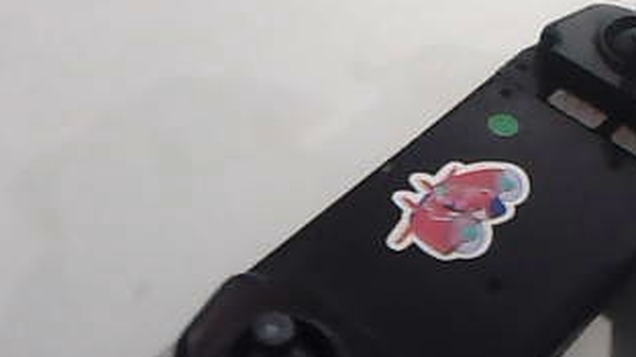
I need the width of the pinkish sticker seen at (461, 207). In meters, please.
roughly 0.037 meters

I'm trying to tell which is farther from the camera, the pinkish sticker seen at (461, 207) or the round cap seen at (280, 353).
The pinkish sticker.

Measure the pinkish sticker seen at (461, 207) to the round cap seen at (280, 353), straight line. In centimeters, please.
Just about 8.2 centimeters.

